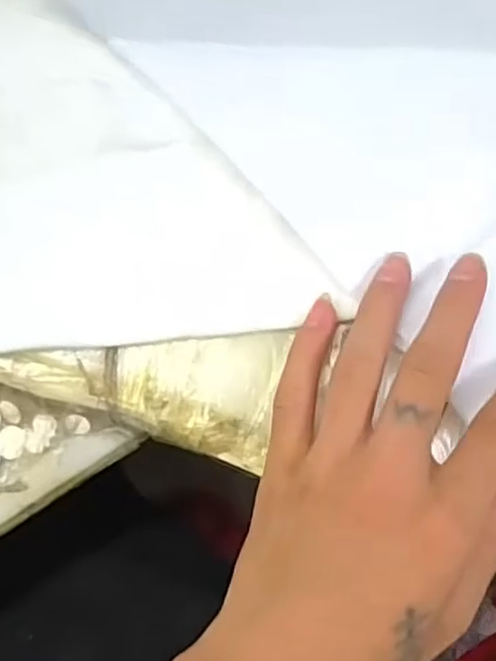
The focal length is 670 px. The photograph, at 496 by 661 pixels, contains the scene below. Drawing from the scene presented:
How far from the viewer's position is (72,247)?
261 millimetres

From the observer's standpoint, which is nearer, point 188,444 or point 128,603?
point 188,444

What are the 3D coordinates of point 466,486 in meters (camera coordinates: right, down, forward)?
(0.072, 0.052, 0.211)

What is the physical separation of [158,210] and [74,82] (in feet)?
0.168

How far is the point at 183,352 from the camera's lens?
0.847 ft

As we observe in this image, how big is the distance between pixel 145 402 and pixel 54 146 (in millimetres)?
95

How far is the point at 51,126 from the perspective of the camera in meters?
0.261

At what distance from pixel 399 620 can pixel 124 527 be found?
0.232 meters

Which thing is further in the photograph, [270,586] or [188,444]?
[188,444]

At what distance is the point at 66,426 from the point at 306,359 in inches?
3.81

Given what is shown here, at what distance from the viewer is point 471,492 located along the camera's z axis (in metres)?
0.209

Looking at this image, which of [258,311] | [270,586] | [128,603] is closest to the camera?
[270,586]

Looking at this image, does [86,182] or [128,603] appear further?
[128,603]

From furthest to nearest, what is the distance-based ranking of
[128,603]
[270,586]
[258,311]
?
1. [128,603]
2. [258,311]
3. [270,586]

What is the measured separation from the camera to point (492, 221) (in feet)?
0.923

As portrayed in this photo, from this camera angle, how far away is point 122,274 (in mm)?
260

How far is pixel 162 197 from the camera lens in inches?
10.24

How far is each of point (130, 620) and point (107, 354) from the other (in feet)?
0.670

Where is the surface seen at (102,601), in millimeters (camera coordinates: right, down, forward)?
(-85, 159, 378)

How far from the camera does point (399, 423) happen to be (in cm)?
21.8

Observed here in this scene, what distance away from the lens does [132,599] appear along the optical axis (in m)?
0.385

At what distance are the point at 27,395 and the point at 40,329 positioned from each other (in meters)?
0.027

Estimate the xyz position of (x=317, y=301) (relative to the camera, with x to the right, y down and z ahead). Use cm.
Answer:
(2.7, -0.9, 25.7)
